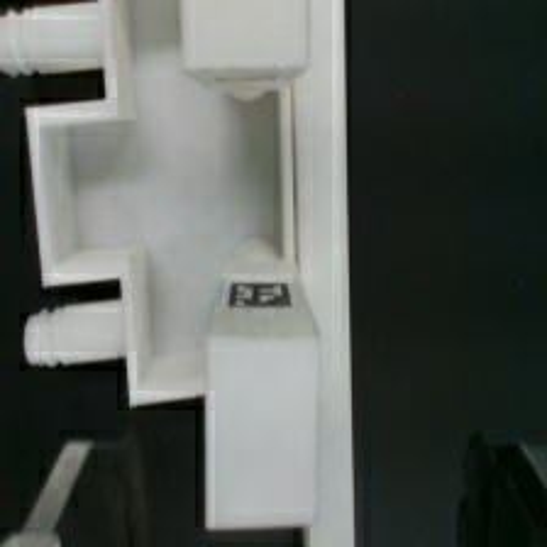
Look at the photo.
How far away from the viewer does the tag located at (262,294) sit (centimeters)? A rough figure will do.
The distance from the camera to the tag located at (262,294) is 13 centimeters.

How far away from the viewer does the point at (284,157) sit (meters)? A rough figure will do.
Along the camera's viewing axis, the point at (284,157) is 0.16 meters out.

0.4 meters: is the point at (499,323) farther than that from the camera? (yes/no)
no

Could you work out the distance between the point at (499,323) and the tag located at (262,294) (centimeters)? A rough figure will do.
Measured point to point, the point at (499,323) and the tag located at (262,294) are 14 centimeters apart.

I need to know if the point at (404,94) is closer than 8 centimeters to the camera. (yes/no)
no

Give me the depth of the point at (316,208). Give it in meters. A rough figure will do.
The point at (316,208) appears at a camera distance of 0.16 meters.

